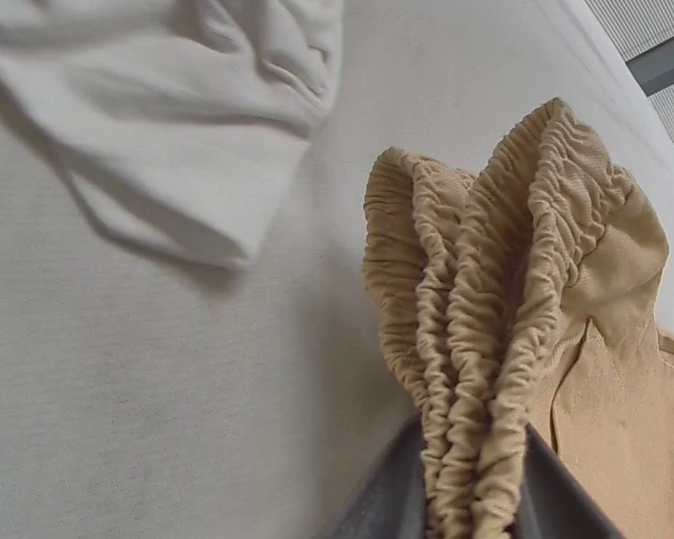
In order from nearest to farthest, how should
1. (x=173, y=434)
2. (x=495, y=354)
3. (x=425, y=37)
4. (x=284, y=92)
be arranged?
(x=495, y=354) < (x=173, y=434) < (x=284, y=92) < (x=425, y=37)

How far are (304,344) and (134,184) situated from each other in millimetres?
60

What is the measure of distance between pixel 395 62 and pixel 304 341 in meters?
0.13

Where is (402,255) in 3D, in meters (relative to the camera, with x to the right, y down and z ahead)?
(0.015, -0.003, 0.085)

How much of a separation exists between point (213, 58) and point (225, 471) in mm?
106

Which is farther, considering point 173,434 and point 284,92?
point 284,92

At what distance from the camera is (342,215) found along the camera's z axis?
0.414 feet

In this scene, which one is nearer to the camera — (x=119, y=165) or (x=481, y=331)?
(x=481, y=331)

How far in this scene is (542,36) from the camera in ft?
0.97

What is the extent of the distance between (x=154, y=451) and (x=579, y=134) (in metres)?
0.12

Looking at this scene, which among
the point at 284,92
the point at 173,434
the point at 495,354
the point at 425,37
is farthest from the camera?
the point at 425,37

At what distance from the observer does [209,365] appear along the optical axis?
9.4cm

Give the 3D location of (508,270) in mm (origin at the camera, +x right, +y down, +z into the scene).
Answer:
(33, 1, 69)

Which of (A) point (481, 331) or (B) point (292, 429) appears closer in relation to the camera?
(A) point (481, 331)

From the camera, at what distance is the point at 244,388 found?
97mm

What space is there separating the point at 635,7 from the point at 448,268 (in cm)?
141.4

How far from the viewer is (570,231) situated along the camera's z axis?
2.63 inches

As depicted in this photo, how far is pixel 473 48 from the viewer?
206mm

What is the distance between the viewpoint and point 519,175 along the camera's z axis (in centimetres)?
7.1

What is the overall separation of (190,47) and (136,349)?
0.08 m

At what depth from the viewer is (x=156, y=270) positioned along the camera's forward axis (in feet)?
0.30

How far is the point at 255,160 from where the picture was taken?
10.6 cm

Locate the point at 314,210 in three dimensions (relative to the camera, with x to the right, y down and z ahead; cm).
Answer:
(-0.7, -1.9, 12.1)
